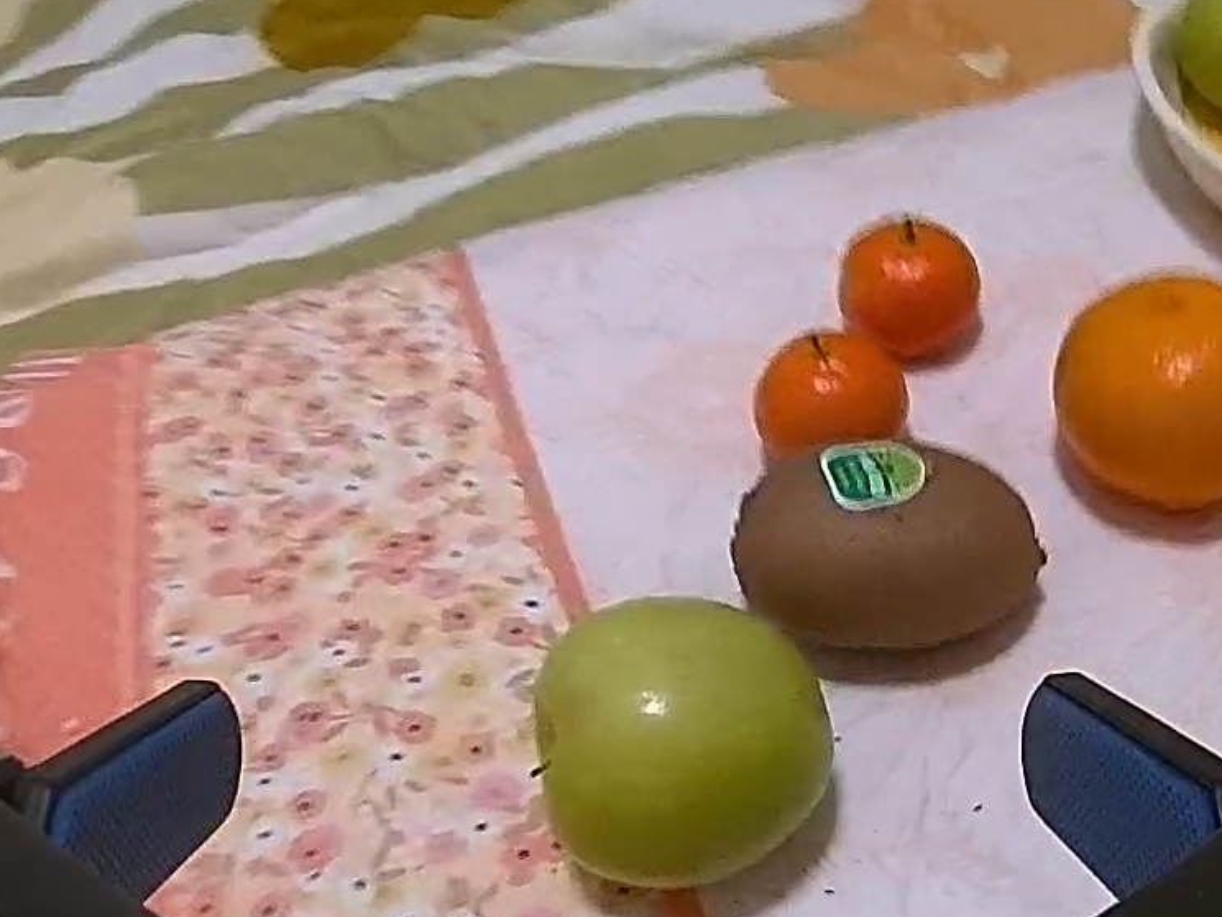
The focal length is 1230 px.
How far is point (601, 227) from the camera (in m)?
0.390
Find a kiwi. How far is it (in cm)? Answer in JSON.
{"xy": [856, 543], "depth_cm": 24.0}
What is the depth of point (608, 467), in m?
0.313
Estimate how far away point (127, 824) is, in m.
0.111
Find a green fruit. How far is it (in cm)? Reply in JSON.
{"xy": [682, 727], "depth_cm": 20.5}
